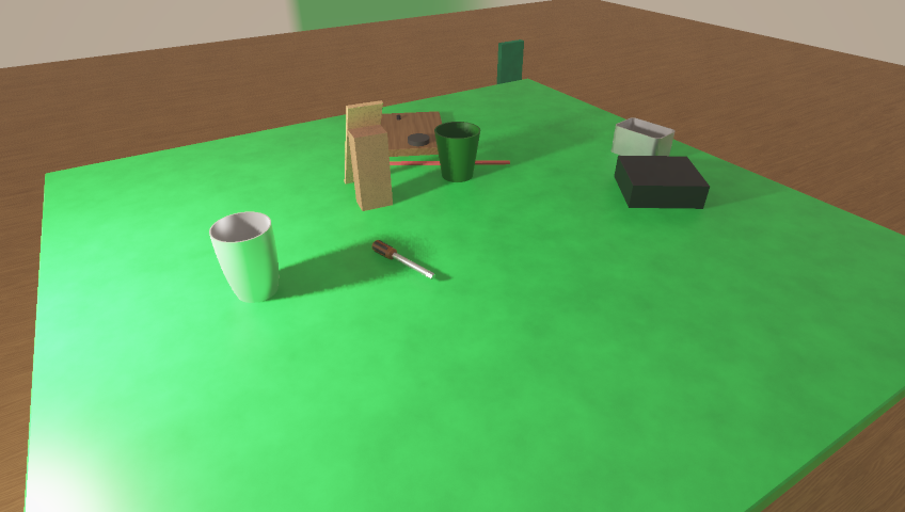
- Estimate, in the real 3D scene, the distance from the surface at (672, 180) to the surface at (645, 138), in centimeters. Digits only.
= 15.6
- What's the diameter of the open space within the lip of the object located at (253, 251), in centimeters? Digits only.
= 6.6
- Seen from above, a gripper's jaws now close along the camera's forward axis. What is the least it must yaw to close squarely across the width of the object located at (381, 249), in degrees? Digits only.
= 42
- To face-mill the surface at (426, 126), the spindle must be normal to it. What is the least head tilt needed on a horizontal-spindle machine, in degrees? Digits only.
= 90
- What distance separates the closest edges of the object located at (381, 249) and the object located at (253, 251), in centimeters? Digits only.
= 13.0
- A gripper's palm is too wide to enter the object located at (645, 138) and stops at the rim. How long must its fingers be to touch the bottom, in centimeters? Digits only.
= 5.0
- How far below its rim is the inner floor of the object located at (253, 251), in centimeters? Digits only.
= 9.0
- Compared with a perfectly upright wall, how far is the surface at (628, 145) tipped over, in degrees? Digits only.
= 0
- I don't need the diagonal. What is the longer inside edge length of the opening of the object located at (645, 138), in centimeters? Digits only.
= 9.0
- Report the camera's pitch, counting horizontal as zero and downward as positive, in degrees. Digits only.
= 35
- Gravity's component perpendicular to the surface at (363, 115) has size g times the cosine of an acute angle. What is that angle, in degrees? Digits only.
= 61
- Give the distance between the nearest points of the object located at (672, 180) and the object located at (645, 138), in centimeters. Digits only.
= 4.7
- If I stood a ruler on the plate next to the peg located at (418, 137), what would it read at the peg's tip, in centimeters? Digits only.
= 0.9
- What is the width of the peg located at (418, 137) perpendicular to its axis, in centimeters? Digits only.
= 4.2
